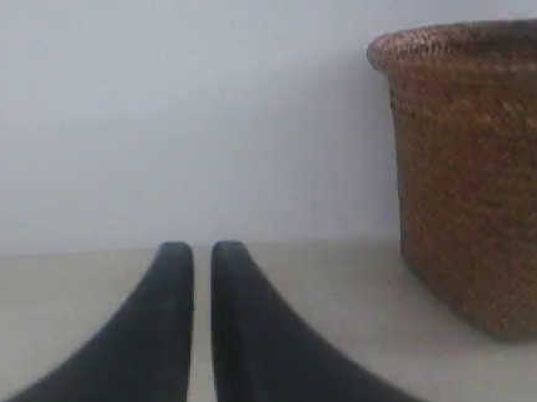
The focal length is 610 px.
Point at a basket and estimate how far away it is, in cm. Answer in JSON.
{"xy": [502, 170], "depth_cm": 46.1}
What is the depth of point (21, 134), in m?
0.665
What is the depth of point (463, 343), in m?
0.505
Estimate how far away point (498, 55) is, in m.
0.627
